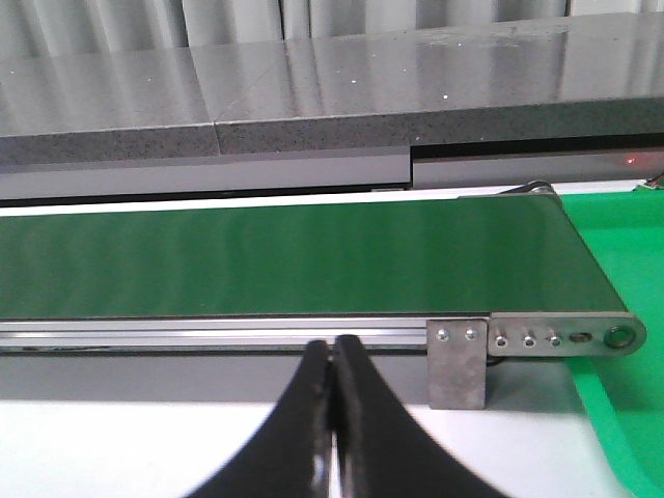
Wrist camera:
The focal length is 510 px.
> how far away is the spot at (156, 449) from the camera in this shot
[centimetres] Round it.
roughly 31 centimetres
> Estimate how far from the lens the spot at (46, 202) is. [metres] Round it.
roughly 0.66 metres
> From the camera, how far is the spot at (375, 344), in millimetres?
roughly 300 millimetres
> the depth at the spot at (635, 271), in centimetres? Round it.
roughly 41 centimetres
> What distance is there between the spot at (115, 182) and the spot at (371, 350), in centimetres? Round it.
roughly 43 centimetres
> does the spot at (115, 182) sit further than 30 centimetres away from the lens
yep
